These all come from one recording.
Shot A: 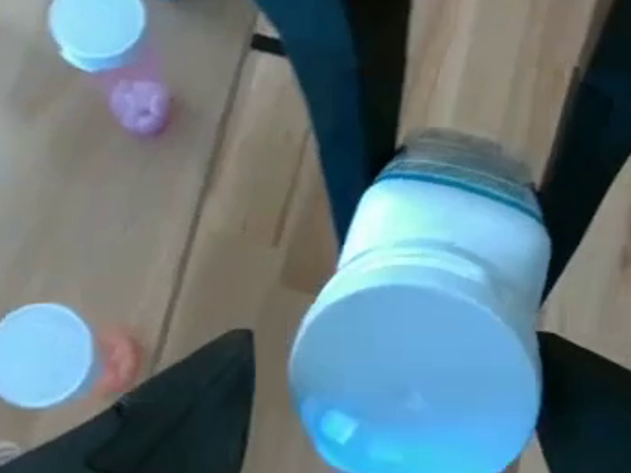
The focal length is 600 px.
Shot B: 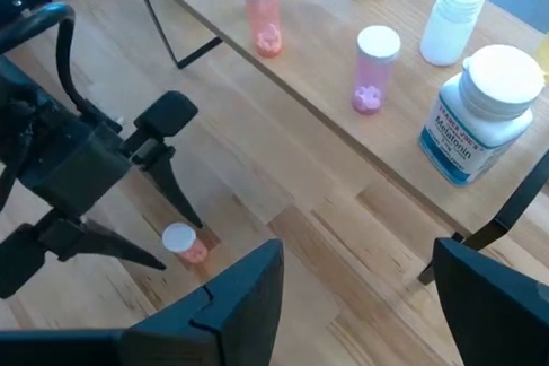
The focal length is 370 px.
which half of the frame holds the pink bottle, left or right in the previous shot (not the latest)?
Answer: left
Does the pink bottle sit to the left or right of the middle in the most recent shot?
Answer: right
